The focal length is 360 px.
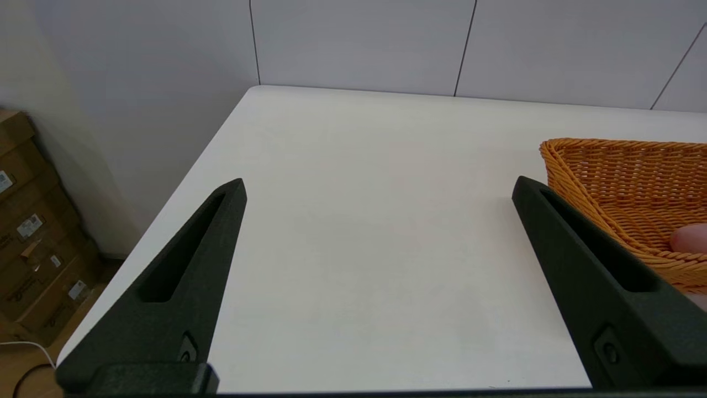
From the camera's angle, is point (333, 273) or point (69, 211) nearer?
point (333, 273)

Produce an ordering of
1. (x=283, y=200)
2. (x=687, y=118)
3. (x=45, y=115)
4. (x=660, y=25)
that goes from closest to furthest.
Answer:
(x=283, y=200) → (x=660, y=25) → (x=687, y=118) → (x=45, y=115)

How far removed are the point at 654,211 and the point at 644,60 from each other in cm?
39.0

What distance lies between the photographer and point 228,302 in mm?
328

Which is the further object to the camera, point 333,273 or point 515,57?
point 515,57

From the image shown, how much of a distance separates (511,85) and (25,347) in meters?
1.43

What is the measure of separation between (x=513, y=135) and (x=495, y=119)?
0.06 metres

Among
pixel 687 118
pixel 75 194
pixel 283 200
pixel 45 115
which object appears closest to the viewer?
pixel 283 200

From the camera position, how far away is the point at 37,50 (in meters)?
0.75

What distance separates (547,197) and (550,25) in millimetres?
680

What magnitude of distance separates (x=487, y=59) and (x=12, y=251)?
1.20 metres

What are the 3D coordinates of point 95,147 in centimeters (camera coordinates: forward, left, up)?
(90.4, 67.4, 14.5)

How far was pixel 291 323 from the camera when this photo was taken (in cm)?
31.6

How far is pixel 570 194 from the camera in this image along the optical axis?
1.171 ft

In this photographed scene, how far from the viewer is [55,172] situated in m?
0.97

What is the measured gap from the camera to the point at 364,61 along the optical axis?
68.7 cm

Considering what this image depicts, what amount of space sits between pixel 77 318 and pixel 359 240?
3.814ft

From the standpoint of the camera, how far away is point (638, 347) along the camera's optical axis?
0.229 feet

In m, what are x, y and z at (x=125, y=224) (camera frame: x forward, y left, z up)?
(1.084, 0.717, -0.062)

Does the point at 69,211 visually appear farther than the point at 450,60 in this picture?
Yes

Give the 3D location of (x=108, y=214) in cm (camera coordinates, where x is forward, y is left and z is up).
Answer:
(105.8, 75.0, -3.1)

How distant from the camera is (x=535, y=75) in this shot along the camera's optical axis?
0.69 m

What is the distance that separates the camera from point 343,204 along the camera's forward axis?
0.44m
